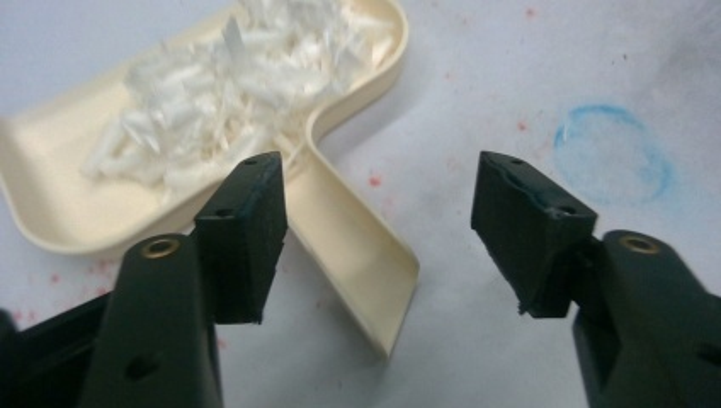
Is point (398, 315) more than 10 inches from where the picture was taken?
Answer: no
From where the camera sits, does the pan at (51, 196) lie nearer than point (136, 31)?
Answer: yes
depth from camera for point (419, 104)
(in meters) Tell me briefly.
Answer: Relative to the camera, point (419, 104) sits at a depth of 0.168 meters.
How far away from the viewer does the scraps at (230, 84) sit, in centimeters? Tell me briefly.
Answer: The scraps at (230, 84) has a depth from the camera of 15.1 centimeters.
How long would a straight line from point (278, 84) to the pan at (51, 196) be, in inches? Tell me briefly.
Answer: The 3D distance between point (278, 84) and the pan at (51, 196) comes to 4.3 inches.
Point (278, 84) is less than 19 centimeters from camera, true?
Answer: yes
